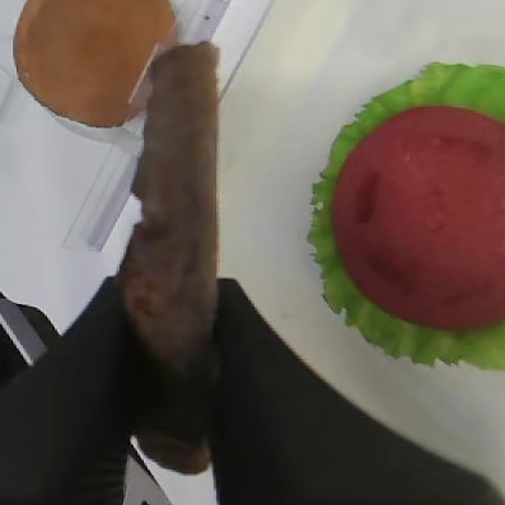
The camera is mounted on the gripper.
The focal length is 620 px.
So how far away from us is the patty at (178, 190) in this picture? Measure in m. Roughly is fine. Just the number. 0.10
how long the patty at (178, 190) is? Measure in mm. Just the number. 75
